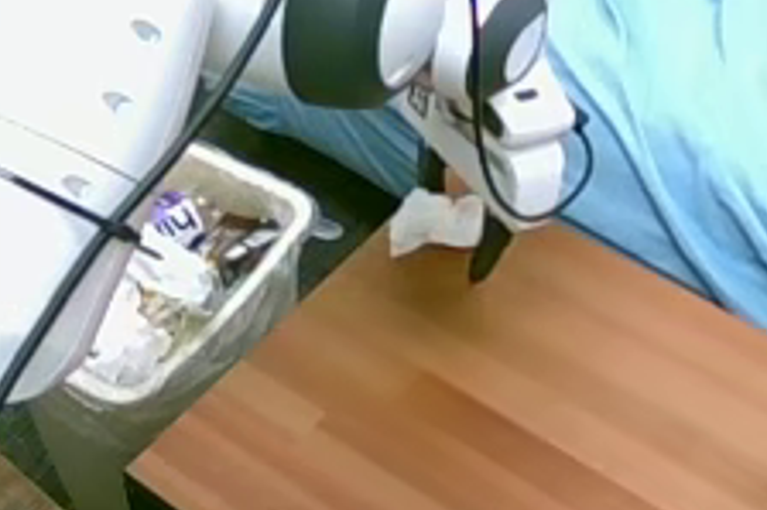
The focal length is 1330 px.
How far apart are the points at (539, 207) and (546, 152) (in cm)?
4.6
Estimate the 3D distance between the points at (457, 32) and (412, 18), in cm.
38.3
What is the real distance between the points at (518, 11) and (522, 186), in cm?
16.3
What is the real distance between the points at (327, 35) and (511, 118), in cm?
50.3
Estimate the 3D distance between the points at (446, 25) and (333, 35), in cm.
6.0
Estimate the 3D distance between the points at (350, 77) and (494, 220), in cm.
57.7
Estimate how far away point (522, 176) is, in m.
1.050
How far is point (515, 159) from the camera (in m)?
1.046
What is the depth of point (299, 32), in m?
0.559
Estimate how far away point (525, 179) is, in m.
1.052
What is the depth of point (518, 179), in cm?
105.1
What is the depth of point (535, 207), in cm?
107.1
